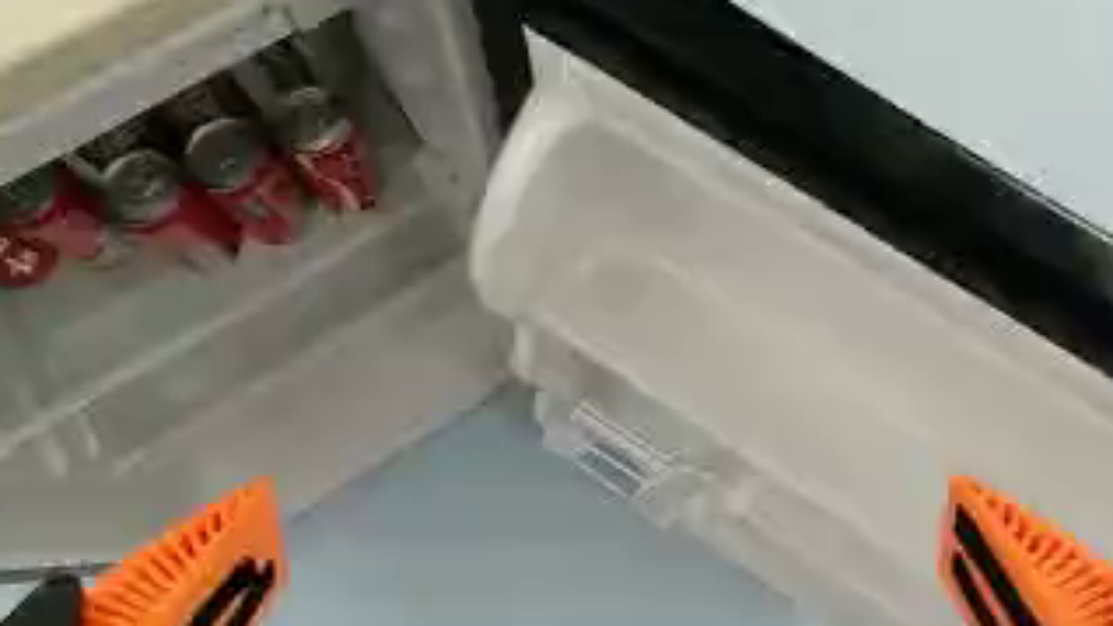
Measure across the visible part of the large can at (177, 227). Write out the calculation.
Actual size ≈ 9.3 cm
Edges: (114, 161), (213, 265)
Size in pixels = √((213 - 114)² + (265 - 161)²) = 144 px
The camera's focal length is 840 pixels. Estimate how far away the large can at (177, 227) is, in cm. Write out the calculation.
Depth = focal length × actual size / size in pixels = 840 × 9.3 / 144 = 54.3 cm
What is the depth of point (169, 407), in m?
0.757
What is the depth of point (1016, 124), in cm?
113.0
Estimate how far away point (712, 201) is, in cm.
28.1
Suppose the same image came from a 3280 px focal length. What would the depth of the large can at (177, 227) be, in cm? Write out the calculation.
Depth = focal length × actual size / size in pixels = 3280 × 9.3 / 144 = 211.8 cm
